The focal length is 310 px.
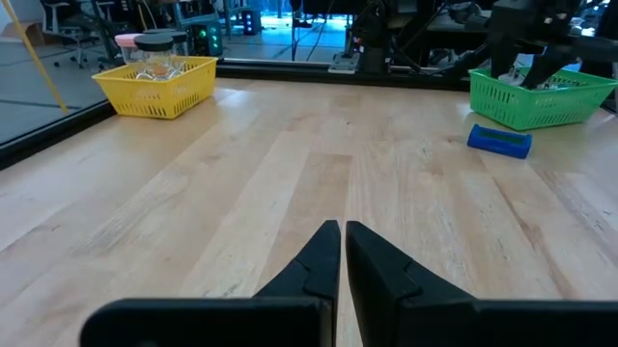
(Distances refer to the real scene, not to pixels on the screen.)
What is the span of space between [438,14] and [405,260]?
3.476ft

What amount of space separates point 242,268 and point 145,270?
0.065m

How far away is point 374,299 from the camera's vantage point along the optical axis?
74 millimetres

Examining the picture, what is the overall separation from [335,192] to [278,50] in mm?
4483

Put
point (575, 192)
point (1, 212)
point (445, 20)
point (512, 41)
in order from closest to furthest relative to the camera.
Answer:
point (1, 212)
point (575, 192)
point (512, 41)
point (445, 20)

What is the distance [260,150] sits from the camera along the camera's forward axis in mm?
356

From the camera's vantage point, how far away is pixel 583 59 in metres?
0.350

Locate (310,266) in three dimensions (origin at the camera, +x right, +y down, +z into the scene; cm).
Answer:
(0.0, 2.0, 7.1)

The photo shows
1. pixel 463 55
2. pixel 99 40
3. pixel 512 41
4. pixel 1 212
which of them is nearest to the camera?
pixel 1 212

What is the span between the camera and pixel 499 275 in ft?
0.670

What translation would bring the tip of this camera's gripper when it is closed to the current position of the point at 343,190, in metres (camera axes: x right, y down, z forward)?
(0.019, -0.007, 0.180)

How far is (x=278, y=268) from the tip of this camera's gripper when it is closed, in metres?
0.113

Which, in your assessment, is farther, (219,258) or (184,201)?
(184,201)

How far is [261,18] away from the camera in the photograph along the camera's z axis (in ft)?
16.378

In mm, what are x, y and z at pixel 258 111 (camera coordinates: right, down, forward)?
(-79, -97, 462)

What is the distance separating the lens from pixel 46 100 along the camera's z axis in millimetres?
3000

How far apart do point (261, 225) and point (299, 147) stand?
13.9cm

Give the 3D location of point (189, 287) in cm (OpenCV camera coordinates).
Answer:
(-7.6, 6.9, 19.5)

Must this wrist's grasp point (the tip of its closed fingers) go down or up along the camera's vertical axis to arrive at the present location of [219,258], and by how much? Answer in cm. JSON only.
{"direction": "down", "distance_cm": 3.8}

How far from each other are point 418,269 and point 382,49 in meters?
0.571

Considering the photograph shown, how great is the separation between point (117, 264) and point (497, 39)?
506mm

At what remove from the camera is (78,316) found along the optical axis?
0.583ft

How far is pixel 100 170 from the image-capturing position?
31.7 cm

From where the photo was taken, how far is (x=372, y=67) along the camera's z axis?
1.909 feet

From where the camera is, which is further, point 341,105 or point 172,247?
point 341,105

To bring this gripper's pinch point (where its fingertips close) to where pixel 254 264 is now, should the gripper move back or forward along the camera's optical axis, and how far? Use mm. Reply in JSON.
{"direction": "forward", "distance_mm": 102}
